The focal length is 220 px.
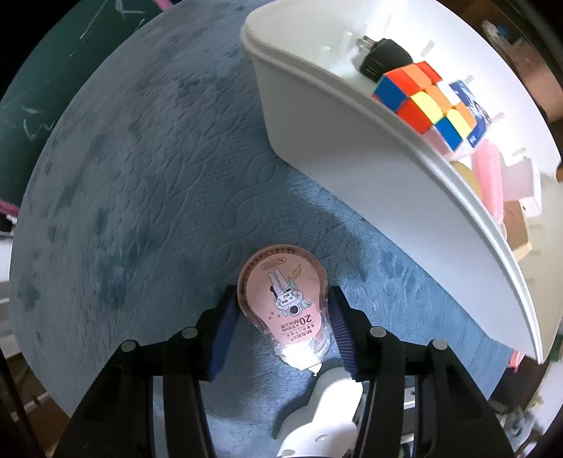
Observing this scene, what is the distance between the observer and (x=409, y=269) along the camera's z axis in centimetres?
12.0

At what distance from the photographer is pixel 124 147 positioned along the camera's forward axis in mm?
114

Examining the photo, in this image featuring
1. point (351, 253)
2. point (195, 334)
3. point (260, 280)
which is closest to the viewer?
point (195, 334)

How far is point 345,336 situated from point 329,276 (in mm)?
42

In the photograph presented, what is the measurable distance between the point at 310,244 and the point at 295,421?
0.113 metres

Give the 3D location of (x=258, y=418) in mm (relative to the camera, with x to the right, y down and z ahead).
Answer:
(-16, 122, 106)

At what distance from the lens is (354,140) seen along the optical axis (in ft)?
0.198

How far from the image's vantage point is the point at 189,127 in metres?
0.118

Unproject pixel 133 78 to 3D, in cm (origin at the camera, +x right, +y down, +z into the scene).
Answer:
(-13.1, -13.9, 11.8)

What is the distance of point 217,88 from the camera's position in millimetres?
121

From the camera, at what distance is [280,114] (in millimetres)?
74

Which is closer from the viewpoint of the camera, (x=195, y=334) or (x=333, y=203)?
(x=195, y=334)

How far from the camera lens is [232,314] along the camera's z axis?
97 mm

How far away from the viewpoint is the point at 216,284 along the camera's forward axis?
0.369 ft

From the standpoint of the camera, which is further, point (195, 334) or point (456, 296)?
point (456, 296)

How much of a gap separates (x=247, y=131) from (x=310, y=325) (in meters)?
0.114

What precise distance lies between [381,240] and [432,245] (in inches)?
1.52
